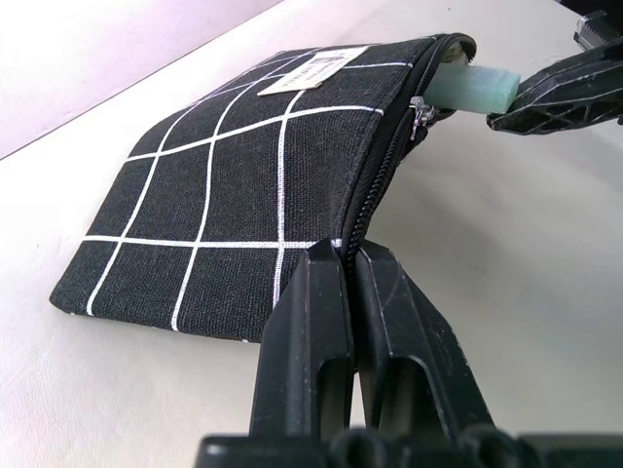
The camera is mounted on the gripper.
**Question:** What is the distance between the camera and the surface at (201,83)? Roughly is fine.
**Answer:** 24 centimetres.

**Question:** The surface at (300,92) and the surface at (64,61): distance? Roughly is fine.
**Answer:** 17 centimetres.

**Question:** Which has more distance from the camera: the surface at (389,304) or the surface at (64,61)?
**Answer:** The surface at (64,61).

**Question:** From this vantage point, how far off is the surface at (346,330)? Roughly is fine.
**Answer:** 7 centimetres.

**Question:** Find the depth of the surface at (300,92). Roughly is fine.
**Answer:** 15 centimetres.

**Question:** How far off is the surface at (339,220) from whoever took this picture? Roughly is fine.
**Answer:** 10 centimetres.

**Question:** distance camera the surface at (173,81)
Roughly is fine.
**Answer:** 24 centimetres.

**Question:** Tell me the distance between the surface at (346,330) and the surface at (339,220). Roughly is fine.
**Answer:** 4 centimetres.

